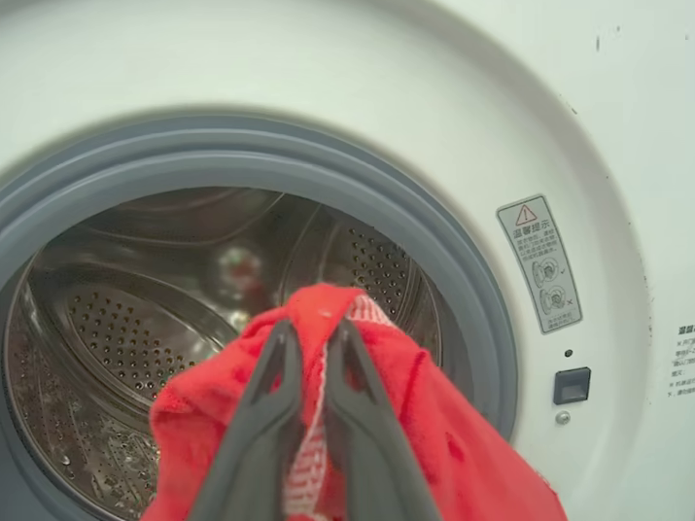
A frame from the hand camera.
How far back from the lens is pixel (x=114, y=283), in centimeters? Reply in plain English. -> Pixel (x=114, y=283) has a depth from the camera of 54.8cm.
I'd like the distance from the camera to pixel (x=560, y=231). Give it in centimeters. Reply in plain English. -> From where the picture was taken, pixel (x=560, y=231) is about 25.1cm away.
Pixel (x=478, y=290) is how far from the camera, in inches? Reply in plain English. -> The z-distance from the camera to pixel (x=478, y=290) is 9.9in.
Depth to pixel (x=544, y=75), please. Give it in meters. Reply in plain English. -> From the viewpoint of this photo, pixel (x=544, y=75) is 0.207m away.
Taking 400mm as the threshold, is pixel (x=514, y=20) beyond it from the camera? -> no
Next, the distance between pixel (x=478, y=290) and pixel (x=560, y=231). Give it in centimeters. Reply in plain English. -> As the crow flies, pixel (x=478, y=290) to pixel (x=560, y=231) is 5.2cm.
